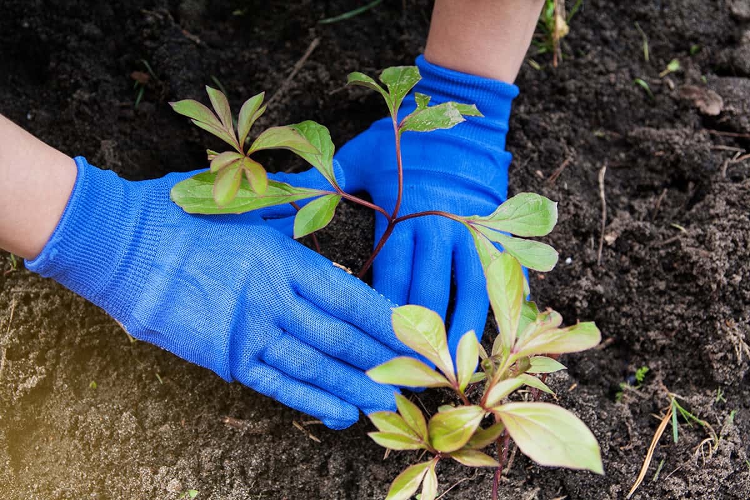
check: width of the blue gardening glove at pixel x=224, y=295 < 70 mm? Reply YES or NO. NO.
Estimate the glove cuff at pixel x=105, y=237's real width, not how big it looks in the image. Give it in mm. No need to be exact. 72 mm.
Would you mind estimating how wide the dry twig at pixel x=603, y=212 is in mm? No need to be exact. 3 mm.
How far is the dry twig at pixel x=603, y=212 from where the picture was taken in mm? No need to be exact. 636 mm.
Next: overall length of the blue gardening glove at pixel x=224, y=295. Give it in mm. No need to be exact. 223 mm.
